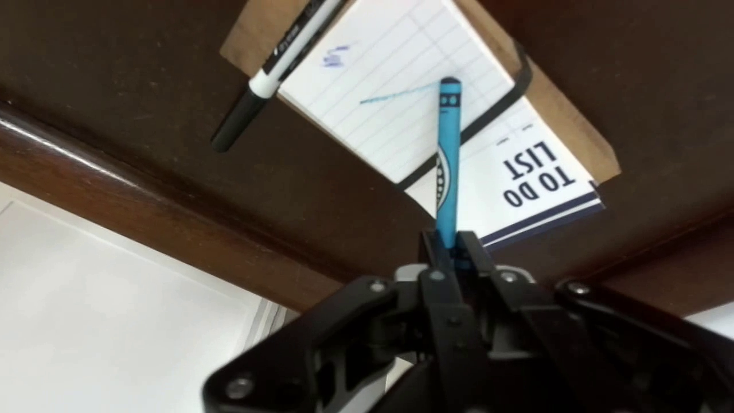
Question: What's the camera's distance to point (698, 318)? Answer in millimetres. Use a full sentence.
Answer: From where the picture was taken, point (698, 318) is about 246 millimeters away.

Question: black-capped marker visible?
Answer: yes

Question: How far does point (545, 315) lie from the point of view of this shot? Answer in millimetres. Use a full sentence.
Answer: From where the picture was taken, point (545, 315) is about 101 millimeters away.

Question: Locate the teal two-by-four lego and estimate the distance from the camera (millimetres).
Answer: I can't tell, because I don't see any teal two-by-four lego.

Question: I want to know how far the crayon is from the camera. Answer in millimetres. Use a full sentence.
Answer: Measured from the camera, the crayon is 163 millimeters away.

